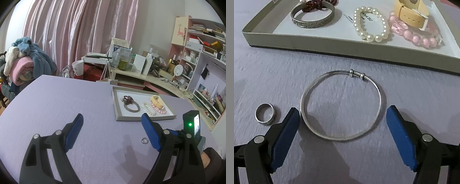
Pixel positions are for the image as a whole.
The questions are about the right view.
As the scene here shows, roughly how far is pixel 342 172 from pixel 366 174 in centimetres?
1.9

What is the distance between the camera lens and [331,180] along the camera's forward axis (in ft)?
0.327

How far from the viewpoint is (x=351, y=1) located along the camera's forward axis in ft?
0.745

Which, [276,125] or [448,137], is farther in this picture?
[448,137]

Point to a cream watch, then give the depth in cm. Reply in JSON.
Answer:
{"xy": [411, 10], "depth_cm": 16.0}

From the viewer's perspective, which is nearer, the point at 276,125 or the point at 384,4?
the point at 276,125

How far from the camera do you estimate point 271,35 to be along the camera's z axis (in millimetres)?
144

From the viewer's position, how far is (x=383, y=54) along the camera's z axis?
142 millimetres

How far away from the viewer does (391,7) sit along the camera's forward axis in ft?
0.719

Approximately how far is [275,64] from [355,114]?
4.18 inches

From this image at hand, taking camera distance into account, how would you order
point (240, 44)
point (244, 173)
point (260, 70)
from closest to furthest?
point (244, 173) → point (260, 70) → point (240, 44)

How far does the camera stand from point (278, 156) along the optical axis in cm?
7.2

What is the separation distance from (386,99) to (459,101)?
89 millimetres

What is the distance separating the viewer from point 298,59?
15.8 centimetres

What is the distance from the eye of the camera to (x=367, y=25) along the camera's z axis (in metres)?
0.189

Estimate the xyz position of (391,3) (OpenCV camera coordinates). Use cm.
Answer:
(8.5, -15.9, 22.7)

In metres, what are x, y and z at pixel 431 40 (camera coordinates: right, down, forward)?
(0.113, -0.064, 0.165)

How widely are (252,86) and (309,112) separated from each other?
0.250ft

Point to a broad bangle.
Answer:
[313,17]
